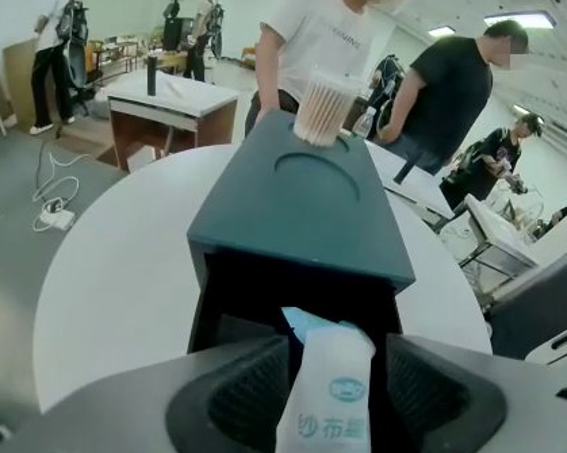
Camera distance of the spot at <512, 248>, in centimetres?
85.0 cm

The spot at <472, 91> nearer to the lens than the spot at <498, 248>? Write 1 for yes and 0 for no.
1

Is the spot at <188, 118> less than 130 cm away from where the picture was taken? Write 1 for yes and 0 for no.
1

